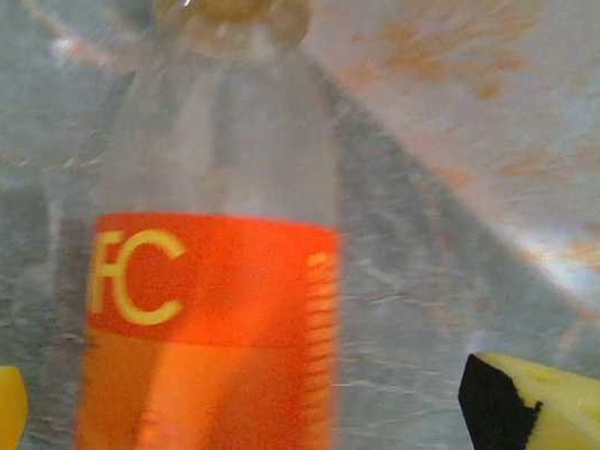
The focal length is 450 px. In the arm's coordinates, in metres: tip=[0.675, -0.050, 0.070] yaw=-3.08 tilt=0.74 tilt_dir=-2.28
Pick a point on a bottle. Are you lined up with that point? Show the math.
Bottle: at (210, 363)
Where the gripper would land if it went straight down: (241, 377)
Error right in the picture ≈ -0.011 m
Error up in the picture ≈ 0.006 m
Picture right, in the arm's axes = (cos(yaw), sin(yaw)) = (cos(-3.08), sin(-3.08)) = (-0.998, -0.062)
Picture up, in the arm's axes = (-sin(yaw), cos(yaw)) = (0.062, -0.998)
Move = error right × picture right + error up × picture up = -0.011 × (-0.998, -0.062) + 0.006 × (0.062, -0.998) = (0.011, -0.005) m
Goal = tip + move = (0.675, -0.050) + (0.011, -0.005) = (0.686, -0.055) m
Distance to move = √(0.011² + (-0.005)²) = 0.012 m
Lined up (within 0.02 m)? 0.012 < 0.02, so yes
